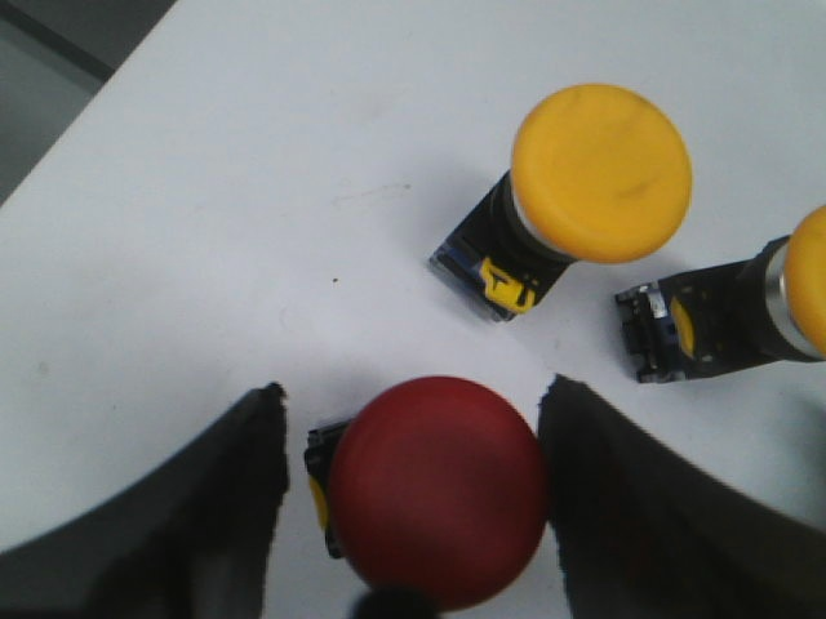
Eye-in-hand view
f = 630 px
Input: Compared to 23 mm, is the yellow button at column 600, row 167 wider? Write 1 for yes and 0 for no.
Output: 1
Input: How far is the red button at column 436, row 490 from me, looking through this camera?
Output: That's 10.6 cm.
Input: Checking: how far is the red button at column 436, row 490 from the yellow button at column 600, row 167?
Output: About 7.0 cm apart.
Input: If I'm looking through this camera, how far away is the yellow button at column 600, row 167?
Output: I'd say 12.7 cm.
